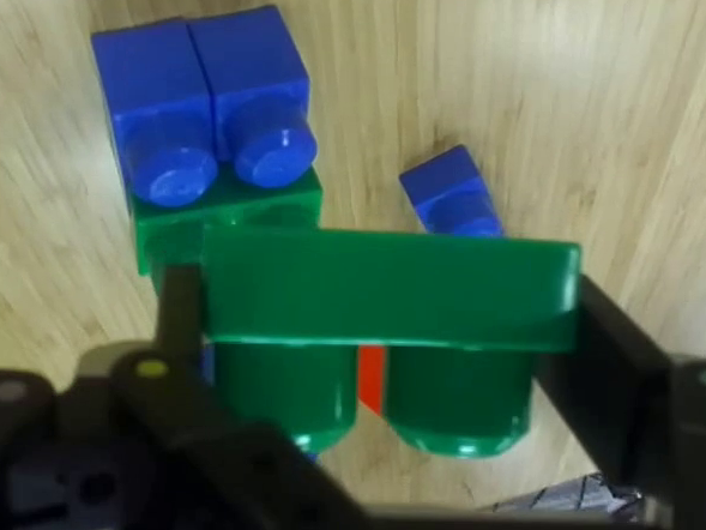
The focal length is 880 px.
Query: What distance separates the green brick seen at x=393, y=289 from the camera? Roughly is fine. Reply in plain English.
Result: In camera coordinates, the green brick seen at x=393, y=289 has a depth of 15 centimetres.
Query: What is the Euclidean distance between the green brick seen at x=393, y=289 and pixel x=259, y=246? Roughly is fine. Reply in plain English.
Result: Taking depth into account, the green brick seen at x=393, y=289 and pixel x=259, y=246 are 2 centimetres apart.
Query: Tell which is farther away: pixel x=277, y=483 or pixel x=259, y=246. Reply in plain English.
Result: From the camera's viewpoint, the farther of pixel x=277, y=483 and pixel x=259, y=246 is pixel x=259, y=246.
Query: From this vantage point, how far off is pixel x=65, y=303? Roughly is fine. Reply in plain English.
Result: Pixel x=65, y=303 lies at roughly 39 centimetres from the camera.
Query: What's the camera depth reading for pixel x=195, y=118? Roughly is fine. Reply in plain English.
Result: The depth of pixel x=195, y=118 is 26 centimetres.
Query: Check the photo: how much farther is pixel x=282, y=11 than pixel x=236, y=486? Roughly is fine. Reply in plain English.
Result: Behind pixel x=236, y=486, at a greater camera distance, sits pixel x=282, y=11, by 20 centimetres.
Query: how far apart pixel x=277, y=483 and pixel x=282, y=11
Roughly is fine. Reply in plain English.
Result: Pixel x=282, y=11 lies at a distance from pixel x=277, y=483 of about 23 centimetres.
